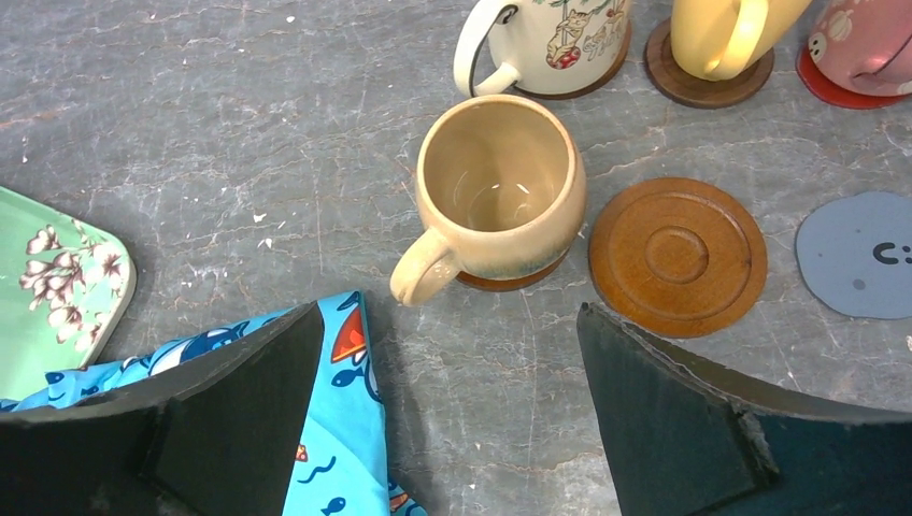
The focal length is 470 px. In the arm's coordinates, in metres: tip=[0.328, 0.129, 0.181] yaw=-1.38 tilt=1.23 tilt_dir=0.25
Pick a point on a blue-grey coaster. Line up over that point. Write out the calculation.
Blue-grey coaster: pixel (853, 242)
Going straight down, the gripper lands at: (494, 368)
Gap right in the image ≈ 0.231 m
Gap up in the image ≈ 0.074 m
Image right, in the arm's axes = (cos(yaw), sin(yaw)) = (cos(-1.38), sin(-1.38)) = (0.190, -0.982)
Image up, in the arm's axes = (-sin(yaw), cos(yaw)) = (0.982, 0.190)
Move = gap right · image right + gap up · image up = 0.231 · (0.190, -0.982) + 0.074 · (0.982, 0.190) = (0.117, -0.213) m
Target = tip + move = (0.328, 0.129) + (0.117, -0.213) = (0.445, -0.084) m
Length of the move = √(0.117² + (-0.213)²) = 0.243 m
Already lined up (within 0.02 m)? 0.243 ≥ 0.02, so no
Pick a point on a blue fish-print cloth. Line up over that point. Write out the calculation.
Blue fish-print cloth: pixel (340, 483)
Going straight down, the gripper lands at: (494, 368)
Gap right in the image ≈ -0.085 m
Gap up in the image ≈ -0.066 m
Image right, in the arm's axes = (cos(yaw), sin(yaw)) = (cos(-1.38), sin(-1.38)) = (0.190, -0.982)
Image up, in the arm's axes = (-sin(yaw), cos(yaw)) = (0.982, 0.190)
Move = gap right · image right + gap up · image up = -0.085 · (0.190, -0.982) + (-0.066) · (0.982, 0.190) = (-0.081, 0.071) m
Target = tip + move = (0.328, 0.129) + (-0.081, 0.071) = (0.247, 0.200) m
Length of the move = √((-0.081)² + 0.071²) = 0.108 m
Already lined up (within 0.02 m)? 0.108 ≥ 0.02, so no
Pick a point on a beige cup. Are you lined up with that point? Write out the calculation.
Beige cup: pixel (501, 174)
Going straight down, the gripper lands at: (494, 368)
Gap right in the image ≈ 0.012 m
Gap up in the image ≈ 0.128 m
Image right, in the arm's axes = (cos(yaw), sin(yaw)) = (cos(-1.38), sin(-1.38)) = (0.190, -0.982)
Image up, in the arm's axes = (-sin(yaw), cos(yaw)) = (0.982, 0.190)
Move = gap right · image right + gap up · image up = 0.012 · (0.190, -0.982) + 0.128 · (0.982, 0.190) = (0.128, 0.013) m
Target = tip + move = (0.328, 0.129) + (0.128, 0.013) = (0.456, 0.142) m
Length of the move = √(0.128² + 0.013²) = 0.129 m
Lined up (within 0.02 m)? 0.129 ≥ 0.02, so no
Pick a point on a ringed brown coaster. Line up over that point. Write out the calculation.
Ringed brown coaster: pixel (675, 241)
Going straight down, the gripper lands at: (494, 368)
Gap right in the image ≈ 0.124 m
Gap up in the image ≈ 0.080 m
Image right, in the arm's axes = (cos(yaw), sin(yaw)) = (cos(-1.38), sin(-1.38)) = (0.190, -0.982)
Image up, in the arm's axes = (-sin(yaw), cos(yaw)) = (0.982, 0.190)
Move = gap right · image right + gap up · image up = 0.124 · (0.190, -0.982) + 0.080 · (0.982, 0.190) = (0.102, -0.107) m
Target = tip + move = (0.328, 0.129) + (0.102, -0.107) = (0.430, 0.022) m
Length of the move = √(0.102² + (-0.107)²) = 0.148 m
Already lined up (within 0.02 m)? 0.148 ≥ 0.02, so no
